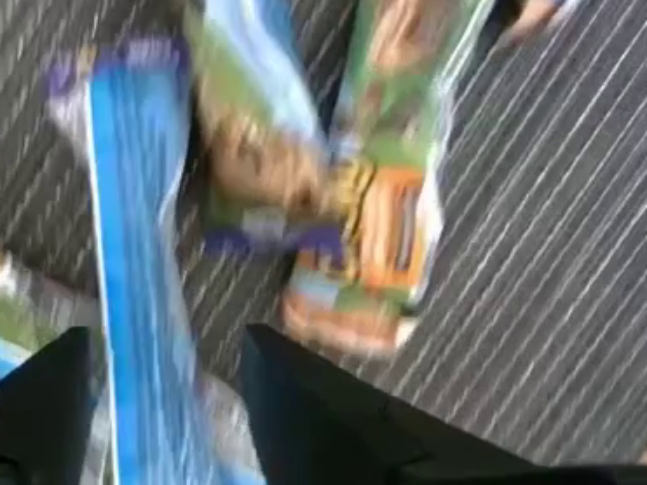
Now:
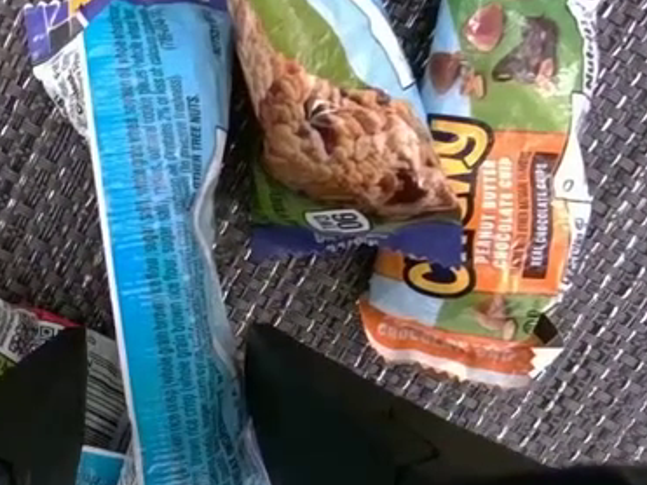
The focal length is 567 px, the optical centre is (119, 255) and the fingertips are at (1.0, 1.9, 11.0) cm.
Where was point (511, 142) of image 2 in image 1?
[389, 175]
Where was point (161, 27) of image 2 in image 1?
[144, 82]
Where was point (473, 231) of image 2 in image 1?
[360, 239]
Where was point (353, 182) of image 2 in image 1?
[273, 193]
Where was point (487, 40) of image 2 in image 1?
[372, 103]
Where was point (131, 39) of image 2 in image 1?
[122, 91]
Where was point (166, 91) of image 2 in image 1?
[144, 129]
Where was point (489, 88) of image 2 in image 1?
[373, 136]
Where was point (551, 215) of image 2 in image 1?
[414, 230]
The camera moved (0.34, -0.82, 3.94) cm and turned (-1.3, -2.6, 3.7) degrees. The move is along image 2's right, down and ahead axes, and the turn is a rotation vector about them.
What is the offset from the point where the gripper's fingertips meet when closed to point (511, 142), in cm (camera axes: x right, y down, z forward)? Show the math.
Same point in image 1: (389, 175)
Lens distortion: small
Without the rotation = (389, 175) rotated by (1.3, 2.6, -3.7) degrees = (416, 141)
Disparity in x = 416 - 511 = -95 px
Pixels from centre = 416 - 119 = 297 px
Depth = (focal length * move right - pixels from centre * move ahead) / disparity = (567 * 0.34 - 297 * 3.94) / (-95) = (192.78 - 1170.18) / (-95) = -977.4 / (-95) = 10.3 cm
Right of the camera = (x - centre x) * depth / focal length = (511 - 119) * 10.3 / 567 = 7.1 cm
Down from the camera = (y - centre y) * depth / focal length = (142 - 255) * 10.3 / 567 = -2.1 cm
From the fingertips = (right, down, depth) - fingertips = (7.1, -2.1, 10.3) - (1.0, 1.9, 11.0) = (6.1, -4.0, -0.7) cm
Between the fingers? no
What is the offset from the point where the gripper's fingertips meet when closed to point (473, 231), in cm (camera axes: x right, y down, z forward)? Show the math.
Same point in image 1: (360, 239)
Lens distortion: small
Without the rotation = (360, 239) rotated by (1.3, 2.6, -3.7) degrees = (389, 209)
Disparity in x = 389 - 473 = -84 px
Pixels from centre = 389 - 119 = 270 px
Depth = (focal length * move right - pixels from centre * move ahead) / disparity = (567 * 0.34 - 270 * 3.94) / (-84) = (192.78 - 1063.8) / (-84) = -871.02 / (-84) = 10.4 cm
Right of the camera = (x - centre x) * depth / focal length = (473 - 119) * 10.4 / 567 = 6.5 cm
Down from the camera = (y - centre y) * depth / focal length = (231 - 255) * 10.4 / 567 = -0.4 cm
From the fingertips = (right, down, depth) - fingertips = (6.5, -0.4, 10.4) - (1.0, 1.9, 11.0) = (5.5, -2.3, -0.6) cm
Between the fingers? no
